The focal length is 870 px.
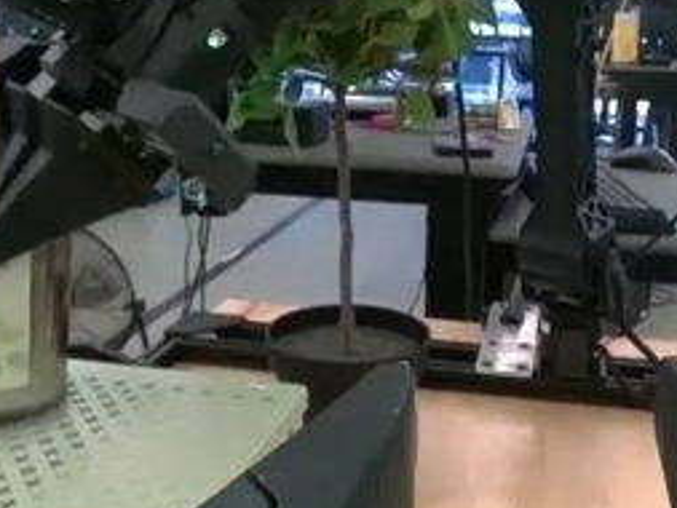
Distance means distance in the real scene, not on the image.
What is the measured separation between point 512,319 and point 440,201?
26.2cm

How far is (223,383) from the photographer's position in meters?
0.469

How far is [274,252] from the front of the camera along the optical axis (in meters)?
3.529

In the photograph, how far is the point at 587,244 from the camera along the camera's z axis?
28.24 inches

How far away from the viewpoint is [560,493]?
2.027 ft

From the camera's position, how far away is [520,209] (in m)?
1.086

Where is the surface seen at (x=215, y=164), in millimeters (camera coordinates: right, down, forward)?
(-47, -35, 350)

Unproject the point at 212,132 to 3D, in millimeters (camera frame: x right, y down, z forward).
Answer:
(-48, -48, 350)

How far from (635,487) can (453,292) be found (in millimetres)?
505

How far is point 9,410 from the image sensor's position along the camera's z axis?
428mm

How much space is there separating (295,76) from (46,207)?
24.0 cm

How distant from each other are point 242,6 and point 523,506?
39.3 cm

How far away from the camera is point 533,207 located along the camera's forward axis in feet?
2.391

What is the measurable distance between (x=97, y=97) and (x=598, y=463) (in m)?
0.469

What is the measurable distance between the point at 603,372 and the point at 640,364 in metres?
0.042

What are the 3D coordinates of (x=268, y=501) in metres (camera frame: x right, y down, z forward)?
(-0.005, 0.020, 0.071)

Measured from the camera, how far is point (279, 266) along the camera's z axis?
338.0 cm

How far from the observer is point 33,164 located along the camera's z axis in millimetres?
381
